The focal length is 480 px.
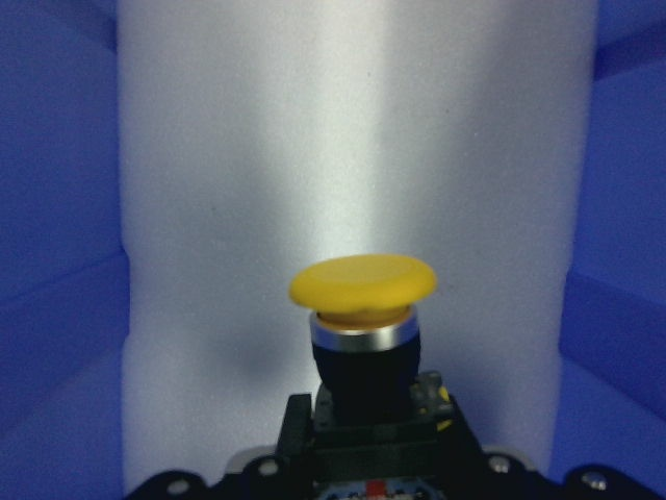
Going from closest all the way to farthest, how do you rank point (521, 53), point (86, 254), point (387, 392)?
point (387, 392) → point (86, 254) → point (521, 53)

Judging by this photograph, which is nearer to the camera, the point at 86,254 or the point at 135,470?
the point at 86,254

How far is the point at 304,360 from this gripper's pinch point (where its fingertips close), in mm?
42

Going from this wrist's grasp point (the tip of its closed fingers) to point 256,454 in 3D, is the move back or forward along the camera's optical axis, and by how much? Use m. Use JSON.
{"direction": "back", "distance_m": 0.040}

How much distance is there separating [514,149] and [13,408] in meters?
0.180

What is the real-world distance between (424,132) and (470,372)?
9.6cm

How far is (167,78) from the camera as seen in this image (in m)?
0.175

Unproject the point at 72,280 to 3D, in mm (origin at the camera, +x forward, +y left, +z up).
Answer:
(146, 80, -9)

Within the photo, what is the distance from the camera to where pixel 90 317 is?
0.518ft

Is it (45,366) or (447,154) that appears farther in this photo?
(447,154)

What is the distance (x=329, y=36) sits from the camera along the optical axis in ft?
0.578

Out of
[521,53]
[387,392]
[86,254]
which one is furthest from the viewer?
[521,53]

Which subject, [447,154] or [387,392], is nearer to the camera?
[387,392]

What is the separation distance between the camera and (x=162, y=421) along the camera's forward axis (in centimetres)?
19.3

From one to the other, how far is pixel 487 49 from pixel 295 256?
0.105 metres

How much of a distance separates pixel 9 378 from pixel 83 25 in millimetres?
105

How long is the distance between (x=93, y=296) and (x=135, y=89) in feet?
0.248

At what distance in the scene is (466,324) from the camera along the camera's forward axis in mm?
192

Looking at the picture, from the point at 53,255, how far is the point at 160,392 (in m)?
0.077

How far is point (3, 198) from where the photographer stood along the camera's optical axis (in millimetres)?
116

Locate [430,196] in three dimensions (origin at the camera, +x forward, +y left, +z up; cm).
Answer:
(18.5, -3.6, 2.0)

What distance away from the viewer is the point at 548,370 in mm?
195

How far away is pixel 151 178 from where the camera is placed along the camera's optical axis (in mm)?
180

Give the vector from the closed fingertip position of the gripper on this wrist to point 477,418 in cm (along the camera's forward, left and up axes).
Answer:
(3.7, -4.6, -1.1)

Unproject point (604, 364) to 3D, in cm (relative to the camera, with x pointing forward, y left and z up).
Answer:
(16.7, -9.3, -3.9)

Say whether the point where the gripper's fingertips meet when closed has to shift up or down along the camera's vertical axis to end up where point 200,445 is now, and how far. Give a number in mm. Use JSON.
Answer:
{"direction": "down", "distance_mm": 21}

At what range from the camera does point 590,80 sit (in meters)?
0.180
